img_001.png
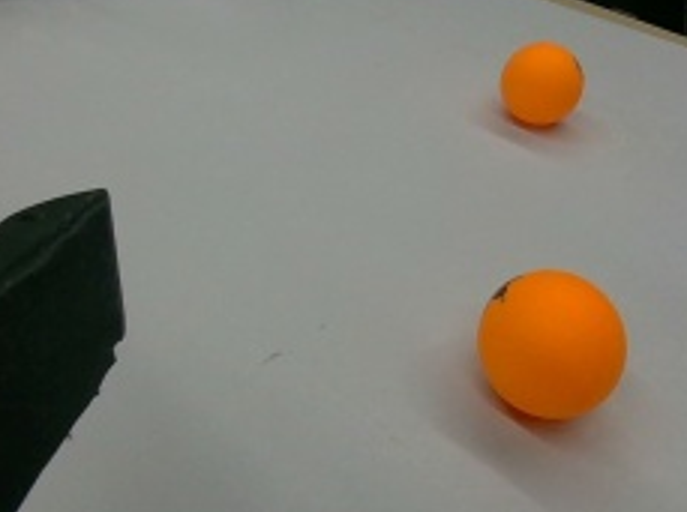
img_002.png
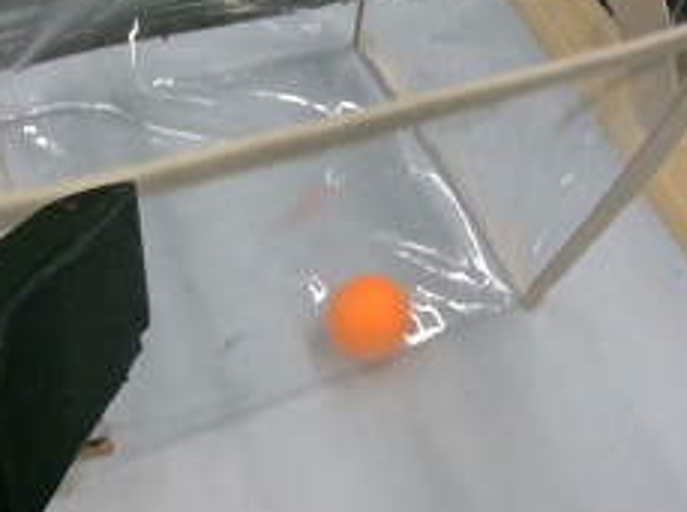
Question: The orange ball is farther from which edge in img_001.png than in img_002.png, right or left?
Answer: left

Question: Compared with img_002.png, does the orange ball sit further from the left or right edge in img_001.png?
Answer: left

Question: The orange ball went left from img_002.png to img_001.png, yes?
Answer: no

